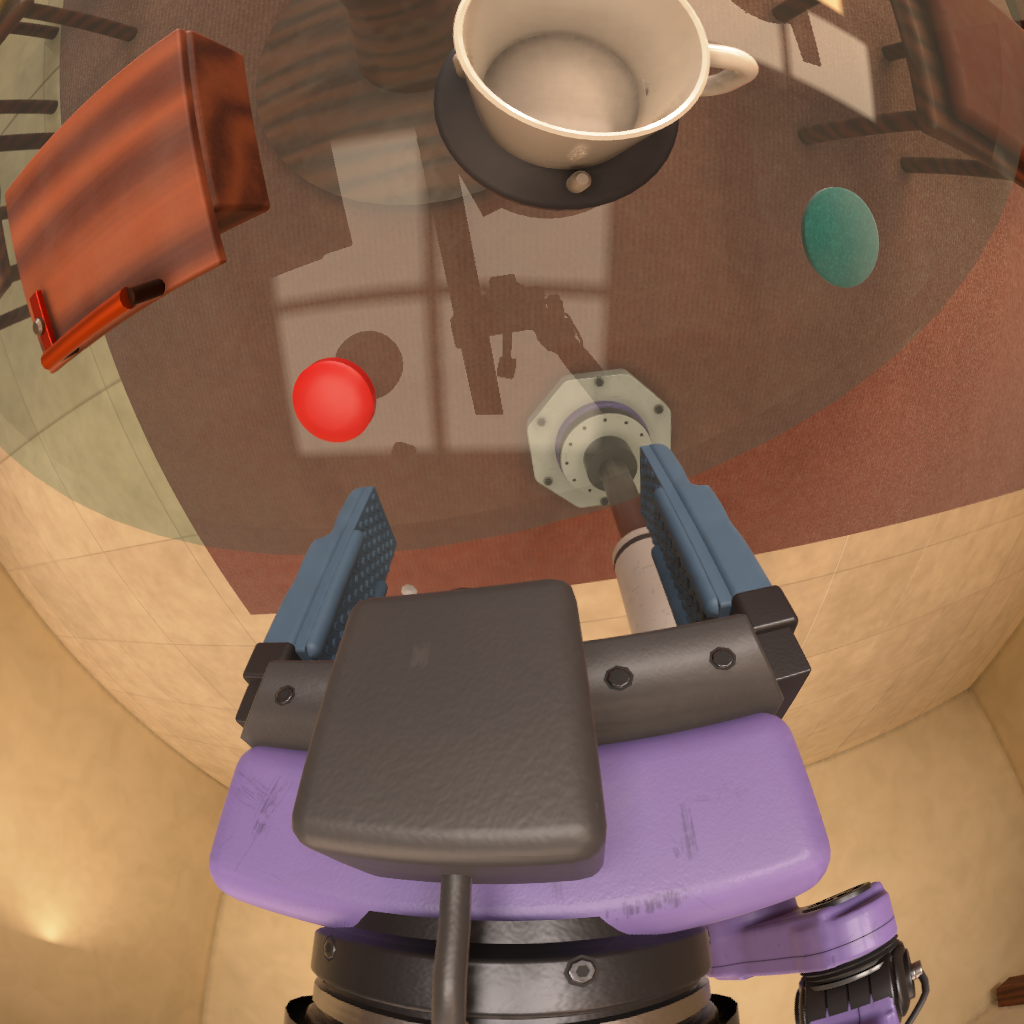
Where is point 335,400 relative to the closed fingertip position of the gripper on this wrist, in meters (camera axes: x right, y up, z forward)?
(-0.108, 0.063, 0.090)

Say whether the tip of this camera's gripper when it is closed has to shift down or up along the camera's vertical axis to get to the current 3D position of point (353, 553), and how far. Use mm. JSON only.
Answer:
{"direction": "down", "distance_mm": 18}

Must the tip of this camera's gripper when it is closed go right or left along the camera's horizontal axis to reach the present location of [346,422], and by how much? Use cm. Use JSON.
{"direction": "left", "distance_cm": 10.3}

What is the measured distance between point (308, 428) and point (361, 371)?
0.173 feet

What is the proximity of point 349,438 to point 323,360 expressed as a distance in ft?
0.176

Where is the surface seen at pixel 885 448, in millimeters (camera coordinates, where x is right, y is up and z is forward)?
(1244, 211, 1077)

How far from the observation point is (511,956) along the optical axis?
29 mm

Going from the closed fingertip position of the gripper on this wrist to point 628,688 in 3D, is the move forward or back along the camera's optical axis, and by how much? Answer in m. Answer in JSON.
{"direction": "back", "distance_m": 0.095}

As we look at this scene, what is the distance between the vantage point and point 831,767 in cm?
270.6

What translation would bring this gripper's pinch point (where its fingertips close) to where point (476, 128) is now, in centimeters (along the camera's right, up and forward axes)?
(-1.7, 19.0, 0.4)

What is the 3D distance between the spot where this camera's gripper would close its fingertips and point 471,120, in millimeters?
195

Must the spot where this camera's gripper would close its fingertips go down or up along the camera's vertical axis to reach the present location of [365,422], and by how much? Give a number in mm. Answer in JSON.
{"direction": "up", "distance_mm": 51}

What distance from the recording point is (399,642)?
51mm

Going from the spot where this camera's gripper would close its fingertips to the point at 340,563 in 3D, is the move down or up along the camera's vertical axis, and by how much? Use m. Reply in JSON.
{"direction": "down", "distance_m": 0.020}

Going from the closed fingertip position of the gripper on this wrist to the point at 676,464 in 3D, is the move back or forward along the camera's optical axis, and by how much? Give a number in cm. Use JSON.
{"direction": "back", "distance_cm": 2.6}

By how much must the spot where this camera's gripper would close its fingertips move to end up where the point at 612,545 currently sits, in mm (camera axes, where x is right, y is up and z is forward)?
(301, -105, 1127)

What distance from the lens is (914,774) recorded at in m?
2.272

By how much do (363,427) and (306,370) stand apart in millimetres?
52

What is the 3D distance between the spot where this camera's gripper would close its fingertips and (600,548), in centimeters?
117.0

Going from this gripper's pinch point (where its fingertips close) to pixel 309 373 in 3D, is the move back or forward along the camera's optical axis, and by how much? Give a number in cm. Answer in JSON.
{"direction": "forward", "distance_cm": 8.2}
